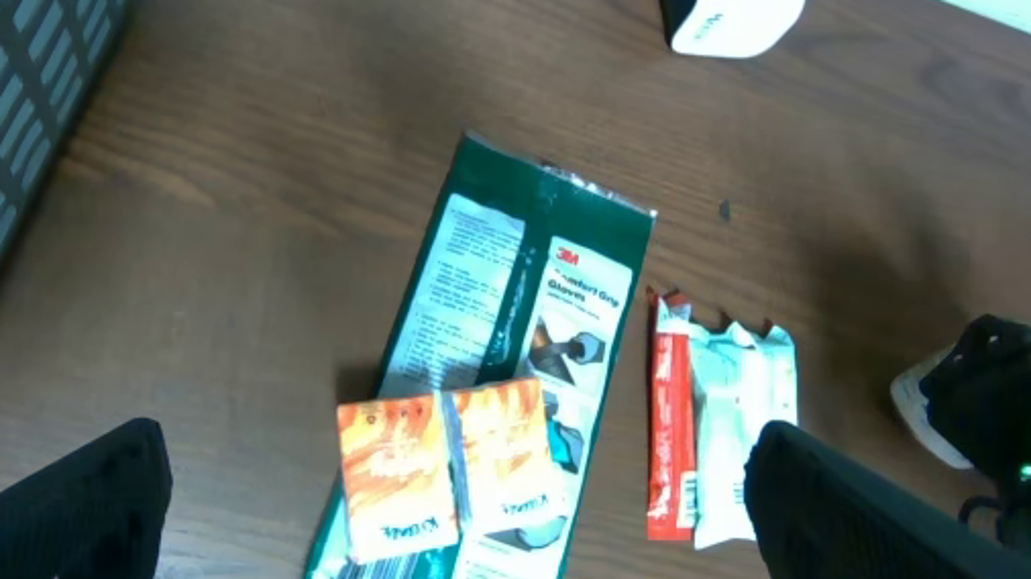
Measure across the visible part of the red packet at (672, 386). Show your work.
True span ≈ 14.8 cm
Endpoints: (672, 294), (672, 539)
Span in the image = 539 − 294 = 245 px
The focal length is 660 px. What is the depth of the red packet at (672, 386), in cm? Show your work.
Distance from the camera = focal length × true span / span in the image = 660 × 14.8 / 245 = 39.9 cm
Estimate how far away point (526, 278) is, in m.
0.41
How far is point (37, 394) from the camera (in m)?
0.33
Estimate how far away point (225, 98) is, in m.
0.40
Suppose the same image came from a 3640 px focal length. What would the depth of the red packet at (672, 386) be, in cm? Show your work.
Distance from the camera = focal length × true span / span in the image = 3640 × 14.8 / 245 = 219.9 cm
